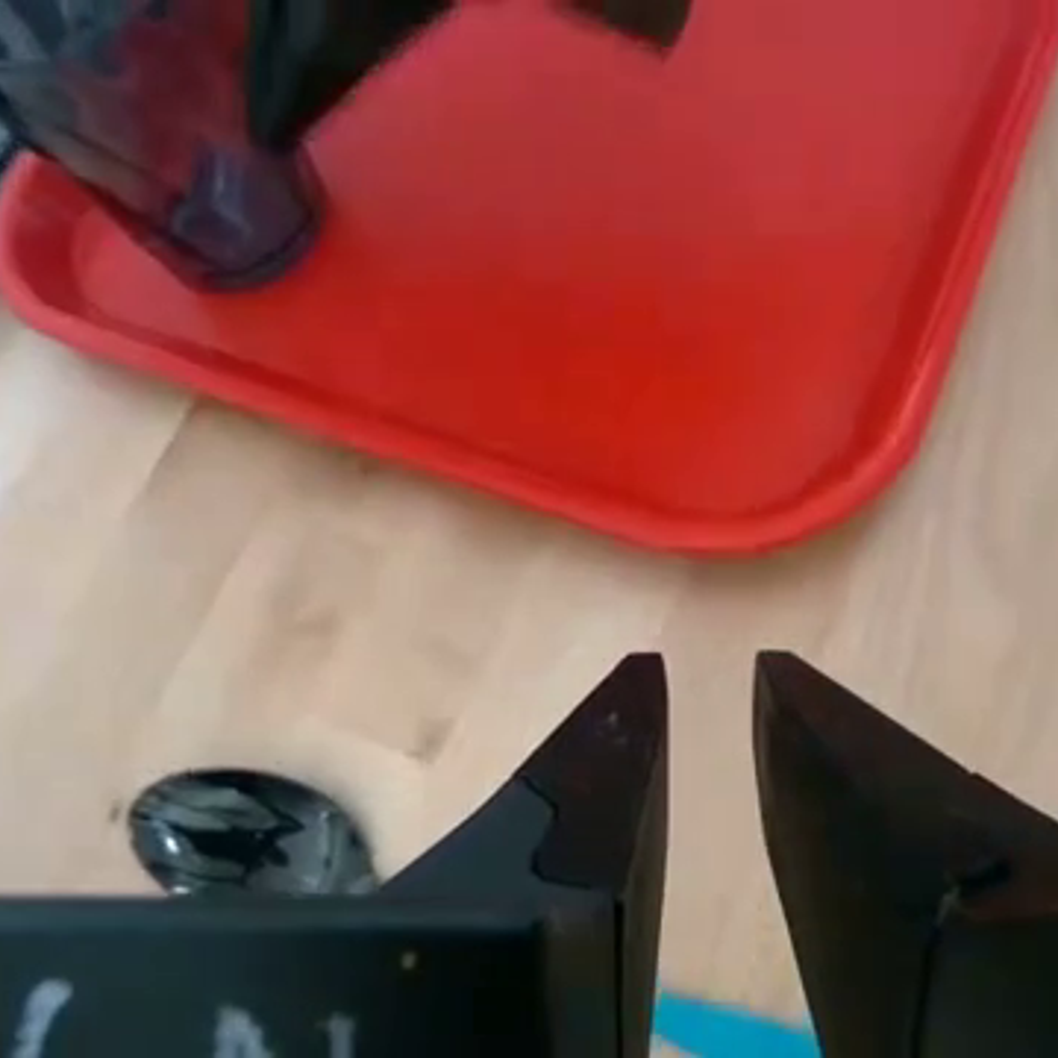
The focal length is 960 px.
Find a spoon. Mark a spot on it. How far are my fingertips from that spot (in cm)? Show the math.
Where the fingertips would meet: at (709, 704), depth ≈ 11.0 cm
Spoon: at (230, 839), depth ≈ 25.2 cm
Forward = object depth − fingertip depth = 25.2 − 11.0 = 14.2 cm
Right of the fingertips ≈ -11.4 cm
Down from the fingertips ≈ 6.1 cm
Distance = √(forward² + right² + down²) = √(14.2² + (-11.4)² + 6.1²) = 19.2 cm
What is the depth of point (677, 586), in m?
0.29
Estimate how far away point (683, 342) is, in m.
0.32
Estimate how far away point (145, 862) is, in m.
0.25
